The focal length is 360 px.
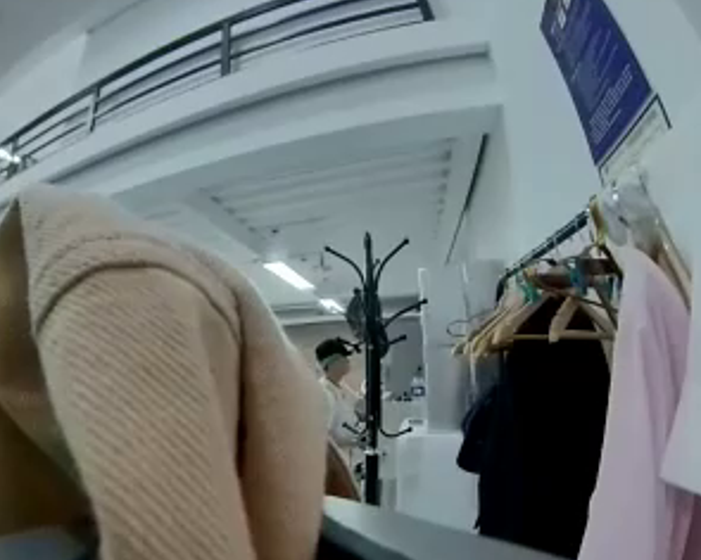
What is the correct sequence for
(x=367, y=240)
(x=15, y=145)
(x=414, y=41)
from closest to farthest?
(x=367, y=240) → (x=414, y=41) → (x=15, y=145)

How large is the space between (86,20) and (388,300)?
5.642 metres

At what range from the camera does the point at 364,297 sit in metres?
1.309

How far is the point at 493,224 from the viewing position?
82.27 inches

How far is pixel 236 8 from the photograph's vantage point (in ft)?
7.844

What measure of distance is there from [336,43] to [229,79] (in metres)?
0.590

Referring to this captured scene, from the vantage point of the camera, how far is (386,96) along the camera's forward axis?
5.462 feet

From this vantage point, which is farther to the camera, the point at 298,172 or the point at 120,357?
the point at 298,172

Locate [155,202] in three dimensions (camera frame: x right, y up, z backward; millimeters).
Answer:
(-1239, 532, -2087)

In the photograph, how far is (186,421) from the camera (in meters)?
0.055

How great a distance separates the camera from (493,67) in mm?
1580

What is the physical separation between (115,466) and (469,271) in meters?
1.538

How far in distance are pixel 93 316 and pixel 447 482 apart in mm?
1519

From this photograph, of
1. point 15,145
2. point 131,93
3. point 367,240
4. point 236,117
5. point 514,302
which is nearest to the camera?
point 514,302

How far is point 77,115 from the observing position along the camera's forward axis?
2.403 meters

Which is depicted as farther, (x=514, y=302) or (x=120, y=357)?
(x=514, y=302)

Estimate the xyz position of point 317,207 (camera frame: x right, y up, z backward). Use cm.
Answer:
(-27.2, 62.5, -309.4)

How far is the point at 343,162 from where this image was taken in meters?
2.460

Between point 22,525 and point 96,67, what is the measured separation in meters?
4.100

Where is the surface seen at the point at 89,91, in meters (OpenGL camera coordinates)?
(-2.183, 1.767, -2.449)

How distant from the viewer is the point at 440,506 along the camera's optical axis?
4.197 feet

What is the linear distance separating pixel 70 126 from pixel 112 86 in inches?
22.19
